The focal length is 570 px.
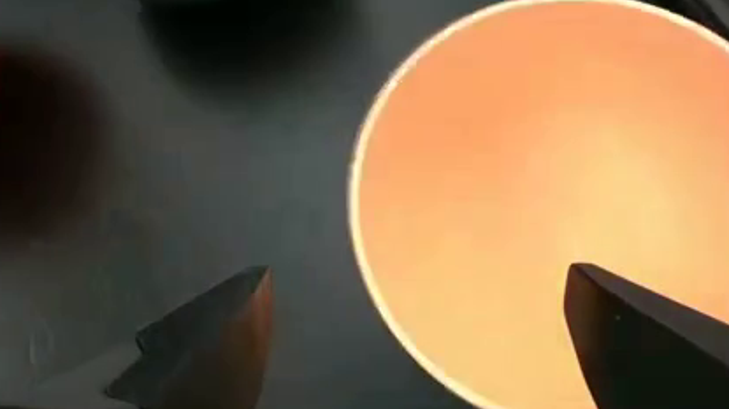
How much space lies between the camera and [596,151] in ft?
0.81

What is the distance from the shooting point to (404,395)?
0.25 metres

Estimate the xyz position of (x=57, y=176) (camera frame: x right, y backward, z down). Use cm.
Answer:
(-15.9, -29.1, -1.5)

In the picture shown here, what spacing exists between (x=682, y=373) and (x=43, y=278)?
285 mm

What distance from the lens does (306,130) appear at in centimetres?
28.3

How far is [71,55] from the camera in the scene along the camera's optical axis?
0.31 m

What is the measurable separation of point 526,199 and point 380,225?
85 millimetres

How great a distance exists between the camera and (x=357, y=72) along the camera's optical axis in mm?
288

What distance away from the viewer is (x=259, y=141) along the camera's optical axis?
0.933ft

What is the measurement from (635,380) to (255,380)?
0.06 m

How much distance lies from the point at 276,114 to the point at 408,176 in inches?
3.78

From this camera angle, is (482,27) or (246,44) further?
(246,44)

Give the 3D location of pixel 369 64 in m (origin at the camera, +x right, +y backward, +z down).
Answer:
(0.003, -0.289, -0.072)

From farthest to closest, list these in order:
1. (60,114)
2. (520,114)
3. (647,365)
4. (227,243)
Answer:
(60,114), (227,243), (520,114), (647,365)

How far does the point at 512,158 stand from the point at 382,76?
80 mm

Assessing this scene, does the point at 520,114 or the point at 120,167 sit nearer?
the point at 520,114

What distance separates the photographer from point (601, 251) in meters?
0.25

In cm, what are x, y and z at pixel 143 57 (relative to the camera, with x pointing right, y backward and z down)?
(-11.9, -30.4, -8.0)

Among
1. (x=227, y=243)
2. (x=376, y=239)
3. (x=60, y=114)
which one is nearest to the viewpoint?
(x=376, y=239)

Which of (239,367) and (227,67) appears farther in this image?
(227,67)

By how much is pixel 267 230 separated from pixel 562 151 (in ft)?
0.46

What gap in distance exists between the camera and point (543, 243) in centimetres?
25.4

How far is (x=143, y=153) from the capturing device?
0.29m
